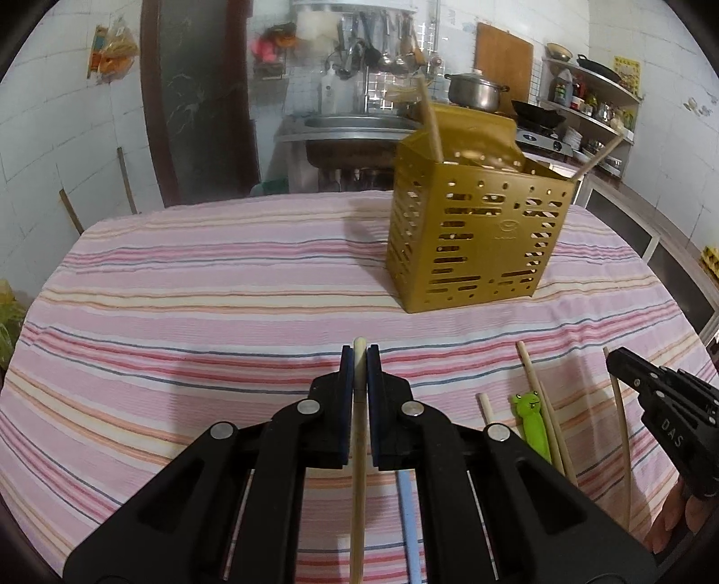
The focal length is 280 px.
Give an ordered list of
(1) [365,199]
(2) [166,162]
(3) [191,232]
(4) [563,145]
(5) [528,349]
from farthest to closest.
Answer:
(2) [166,162]
(4) [563,145]
(1) [365,199]
(3) [191,232]
(5) [528,349]

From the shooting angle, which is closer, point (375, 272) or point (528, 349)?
point (528, 349)

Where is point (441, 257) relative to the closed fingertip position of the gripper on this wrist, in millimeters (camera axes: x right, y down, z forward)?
(63, -57, 74)

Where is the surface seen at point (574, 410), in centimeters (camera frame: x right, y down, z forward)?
(17.3, 10.0, 15.6)

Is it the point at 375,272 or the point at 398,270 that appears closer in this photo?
the point at 398,270

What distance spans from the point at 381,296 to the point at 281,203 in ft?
0.72

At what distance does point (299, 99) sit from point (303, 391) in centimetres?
144.1

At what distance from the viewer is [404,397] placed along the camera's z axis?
8.1cm

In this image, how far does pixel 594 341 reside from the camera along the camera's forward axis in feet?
0.67

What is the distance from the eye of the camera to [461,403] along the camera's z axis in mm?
172

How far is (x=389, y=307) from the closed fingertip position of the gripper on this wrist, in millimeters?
112

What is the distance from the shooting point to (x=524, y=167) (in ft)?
0.78

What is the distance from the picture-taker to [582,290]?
10.27 inches

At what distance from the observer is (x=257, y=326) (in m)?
0.21

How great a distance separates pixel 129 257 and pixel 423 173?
14.12 inches

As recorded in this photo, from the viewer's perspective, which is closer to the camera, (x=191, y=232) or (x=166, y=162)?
(x=191, y=232)

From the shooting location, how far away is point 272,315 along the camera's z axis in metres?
0.23

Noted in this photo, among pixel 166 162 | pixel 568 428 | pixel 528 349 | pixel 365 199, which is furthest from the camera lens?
pixel 166 162

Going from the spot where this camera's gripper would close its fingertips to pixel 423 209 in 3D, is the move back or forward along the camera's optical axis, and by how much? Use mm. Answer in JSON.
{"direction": "forward", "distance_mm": 51}

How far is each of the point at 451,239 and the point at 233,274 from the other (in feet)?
0.67

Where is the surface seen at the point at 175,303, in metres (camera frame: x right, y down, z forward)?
(-0.176, 0.016, 0.224)

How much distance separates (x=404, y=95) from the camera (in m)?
1.18

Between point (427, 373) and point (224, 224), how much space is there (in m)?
0.30

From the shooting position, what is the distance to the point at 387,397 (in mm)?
80

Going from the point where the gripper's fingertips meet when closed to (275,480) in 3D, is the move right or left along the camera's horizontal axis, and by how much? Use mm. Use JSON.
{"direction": "left", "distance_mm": 17}

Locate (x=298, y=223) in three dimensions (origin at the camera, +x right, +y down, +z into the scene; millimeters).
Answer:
(-76, -79, 334)

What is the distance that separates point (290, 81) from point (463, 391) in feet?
4.86
